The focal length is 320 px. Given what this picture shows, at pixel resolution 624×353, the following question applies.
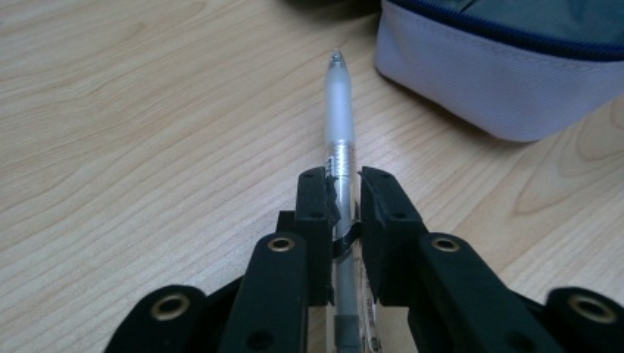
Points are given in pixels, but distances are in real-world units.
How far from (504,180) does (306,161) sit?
8.4cm

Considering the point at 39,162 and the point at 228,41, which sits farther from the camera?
the point at 228,41

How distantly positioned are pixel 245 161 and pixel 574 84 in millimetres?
127

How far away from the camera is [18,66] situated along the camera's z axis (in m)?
0.182

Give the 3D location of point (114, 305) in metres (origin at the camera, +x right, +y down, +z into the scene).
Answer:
(-0.068, 0.045, 0.110)

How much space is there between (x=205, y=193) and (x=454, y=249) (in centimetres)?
10.0

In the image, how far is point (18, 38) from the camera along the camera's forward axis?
0.645 feet

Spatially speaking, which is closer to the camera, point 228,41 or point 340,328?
point 340,328

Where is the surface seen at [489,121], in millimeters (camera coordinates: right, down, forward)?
(73, -22, 130)

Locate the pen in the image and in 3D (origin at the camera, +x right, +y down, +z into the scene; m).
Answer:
[339,111], at (0.011, -0.024, 0.119)

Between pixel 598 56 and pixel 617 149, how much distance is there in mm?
65

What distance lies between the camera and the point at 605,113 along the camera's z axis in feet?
0.498

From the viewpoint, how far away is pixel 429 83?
0.144m

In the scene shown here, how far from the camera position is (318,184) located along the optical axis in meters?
0.092

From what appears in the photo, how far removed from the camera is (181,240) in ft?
0.402

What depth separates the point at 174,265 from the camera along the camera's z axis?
0.117 meters

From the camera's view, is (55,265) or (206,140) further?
(206,140)

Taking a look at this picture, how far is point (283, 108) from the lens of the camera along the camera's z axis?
159 millimetres
